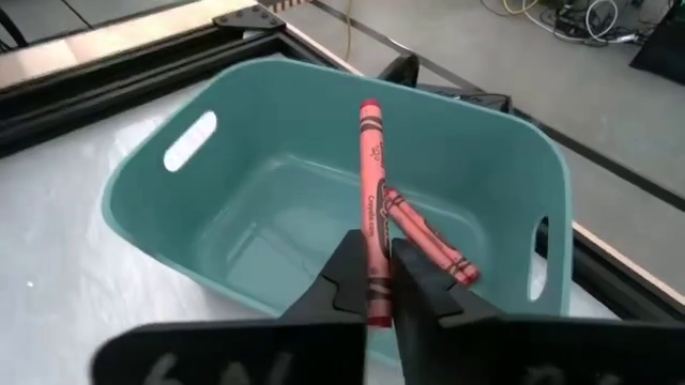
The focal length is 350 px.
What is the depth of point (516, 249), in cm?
19.5
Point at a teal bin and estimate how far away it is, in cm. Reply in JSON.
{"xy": [268, 214], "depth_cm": 24.1}
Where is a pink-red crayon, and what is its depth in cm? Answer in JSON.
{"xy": [370, 183], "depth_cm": 10.9}
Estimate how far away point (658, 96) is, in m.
1.705
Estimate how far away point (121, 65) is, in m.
0.333
